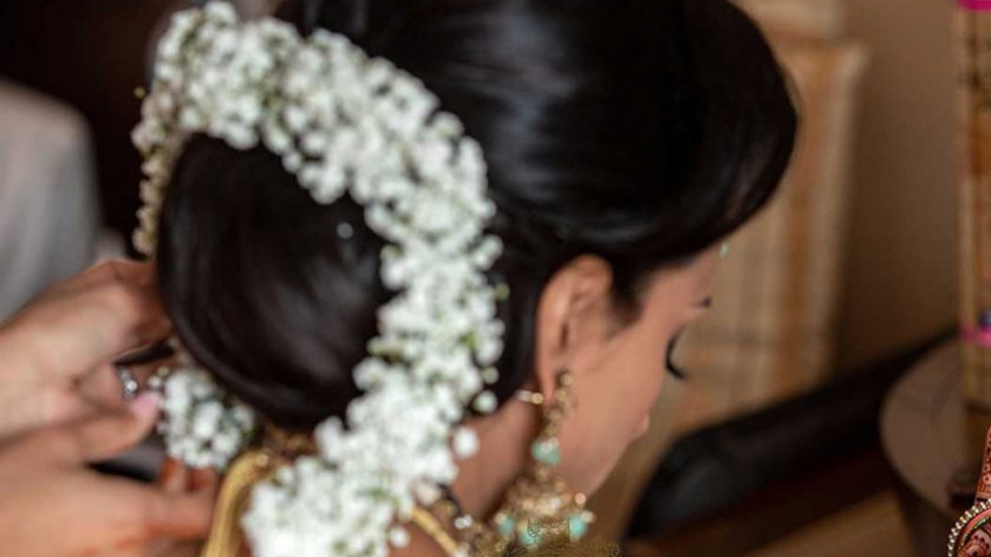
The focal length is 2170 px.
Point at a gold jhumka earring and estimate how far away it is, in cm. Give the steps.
Location: (542, 483)
Edge pixels: (538, 545), (560, 373)
Size in pixels = √((560 - 538)² + (545 - 373)²) = 173 px
True size ≈ 8.1 cm
Depth = focal length · true size / size in pixels = 2170 · 8.1 / 173 = 101.6 cm
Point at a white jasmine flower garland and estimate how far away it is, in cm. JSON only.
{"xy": [419, 262], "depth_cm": 86.4}
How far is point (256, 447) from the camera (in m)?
0.974
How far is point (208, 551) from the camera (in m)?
0.939
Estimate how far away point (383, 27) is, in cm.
89.5
